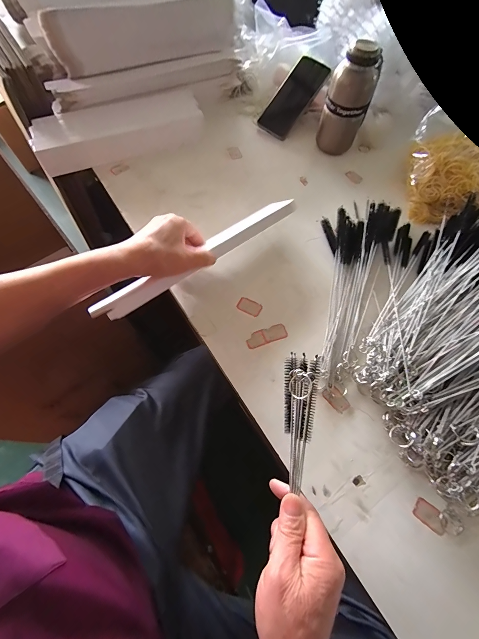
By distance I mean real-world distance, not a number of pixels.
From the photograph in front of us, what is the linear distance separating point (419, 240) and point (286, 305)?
0.875 ft

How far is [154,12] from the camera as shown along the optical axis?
1.650ft

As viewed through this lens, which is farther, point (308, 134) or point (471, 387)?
point (308, 134)

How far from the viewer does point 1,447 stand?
93.4cm

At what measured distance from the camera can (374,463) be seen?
34.4 cm

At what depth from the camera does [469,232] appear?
1.393 feet

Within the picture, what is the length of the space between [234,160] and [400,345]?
0.460 metres

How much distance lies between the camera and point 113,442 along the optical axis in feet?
1.376

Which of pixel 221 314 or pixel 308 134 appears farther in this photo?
pixel 308 134

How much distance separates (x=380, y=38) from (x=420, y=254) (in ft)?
1.323

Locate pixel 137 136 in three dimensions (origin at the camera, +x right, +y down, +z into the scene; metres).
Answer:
(-0.197, -0.356, 0.549)

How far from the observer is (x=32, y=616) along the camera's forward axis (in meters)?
0.187

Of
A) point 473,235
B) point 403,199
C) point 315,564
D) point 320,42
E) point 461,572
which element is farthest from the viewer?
point 320,42

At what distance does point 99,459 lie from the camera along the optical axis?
15.82 inches

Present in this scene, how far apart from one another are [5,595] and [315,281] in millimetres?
444

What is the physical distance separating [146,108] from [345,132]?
0.391 metres

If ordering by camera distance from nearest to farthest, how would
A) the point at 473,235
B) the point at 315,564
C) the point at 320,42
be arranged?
the point at 315,564 < the point at 473,235 < the point at 320,42

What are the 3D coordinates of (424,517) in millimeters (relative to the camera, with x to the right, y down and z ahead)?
(209, 224, 320)

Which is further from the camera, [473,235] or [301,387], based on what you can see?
[473,235]

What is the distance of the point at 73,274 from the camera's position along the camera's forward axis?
31.8 cm

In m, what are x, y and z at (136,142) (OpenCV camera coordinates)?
(-0.205, -0.352, 0.562)

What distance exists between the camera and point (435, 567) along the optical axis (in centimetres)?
30.6

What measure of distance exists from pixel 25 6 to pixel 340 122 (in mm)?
607
